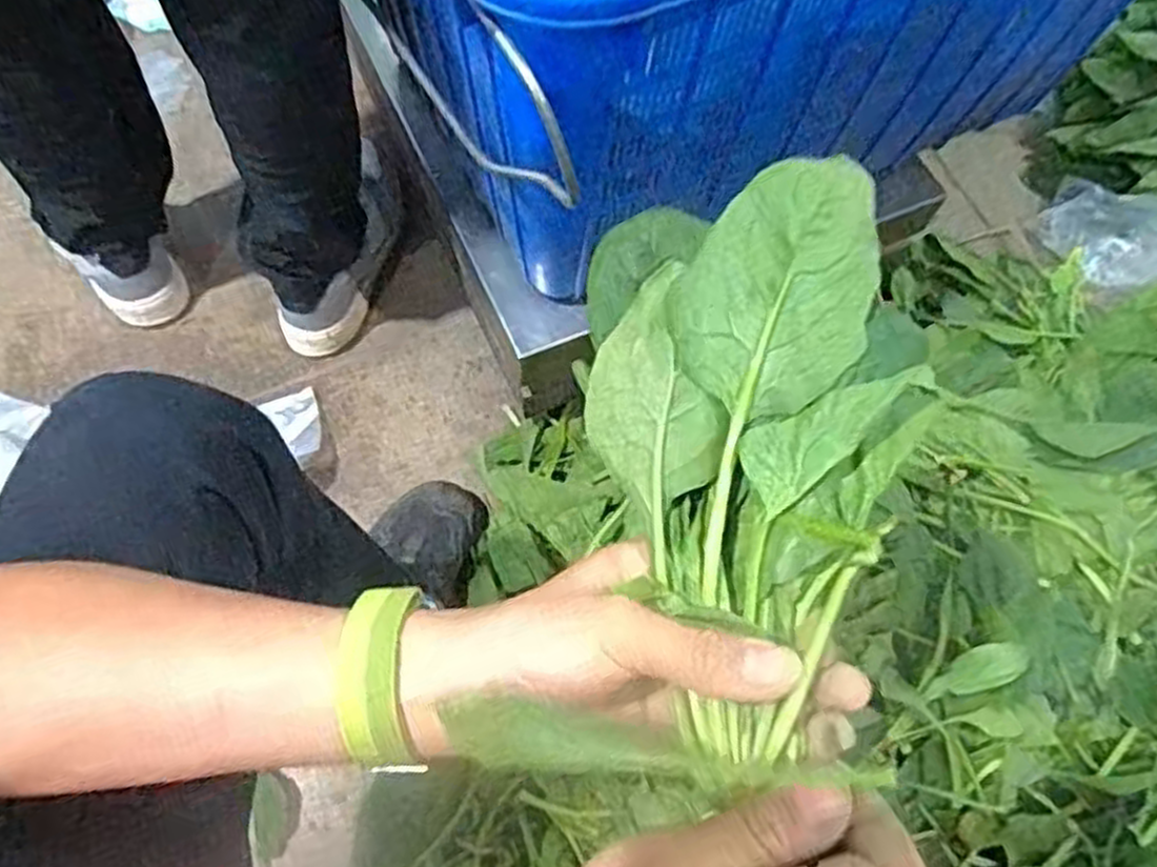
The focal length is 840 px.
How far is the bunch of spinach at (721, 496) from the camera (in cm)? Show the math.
Edges: (780, 161), (780, 785)
Physical span ~ 24.5 cm
Apparent span = 785 - 161 = 624 px
Distance from the camera = focal length * physical span / apparent span = 840 * 24.5 / 624 = 33.0 cm
